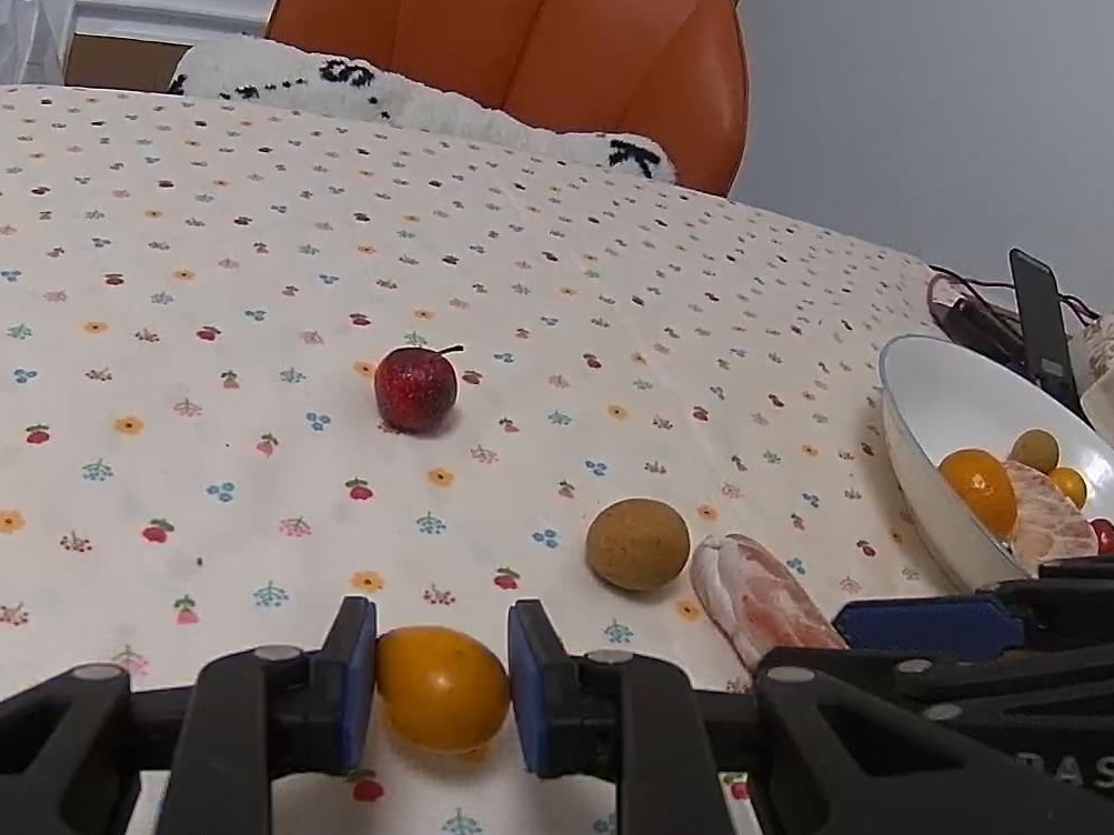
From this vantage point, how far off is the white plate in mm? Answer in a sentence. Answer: I'd estimate 339 millimeters.
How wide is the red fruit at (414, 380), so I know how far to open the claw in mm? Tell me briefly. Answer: roughly 25 millimeters
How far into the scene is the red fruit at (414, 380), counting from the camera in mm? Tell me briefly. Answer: 242 millimeters.
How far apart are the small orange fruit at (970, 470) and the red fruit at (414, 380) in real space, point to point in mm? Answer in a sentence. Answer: My estimate is 201 millimeters.
